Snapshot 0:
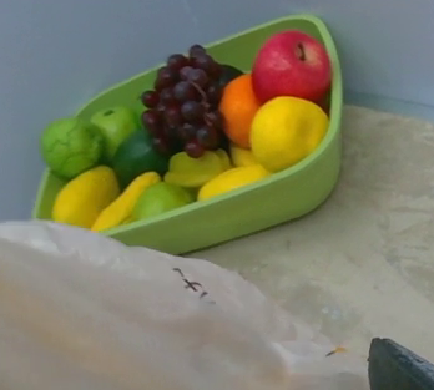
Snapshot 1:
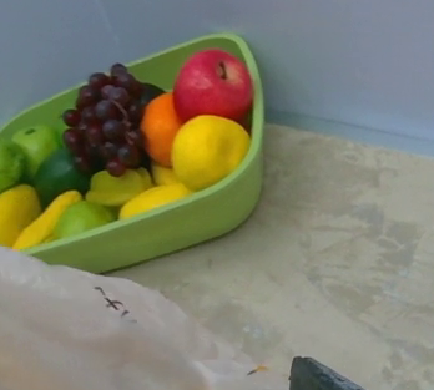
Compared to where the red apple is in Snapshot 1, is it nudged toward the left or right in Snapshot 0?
right
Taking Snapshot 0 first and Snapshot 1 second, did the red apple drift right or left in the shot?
left
